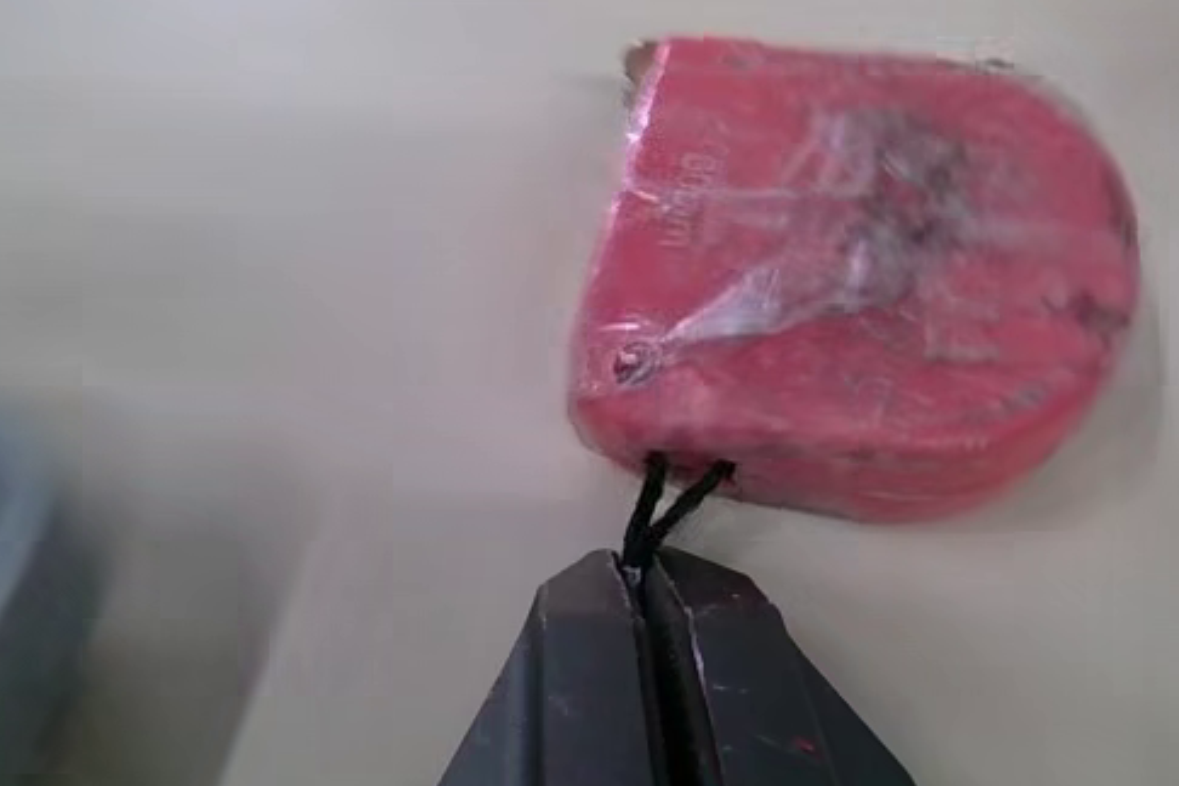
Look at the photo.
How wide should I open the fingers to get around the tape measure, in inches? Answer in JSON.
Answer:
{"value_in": 2.1}
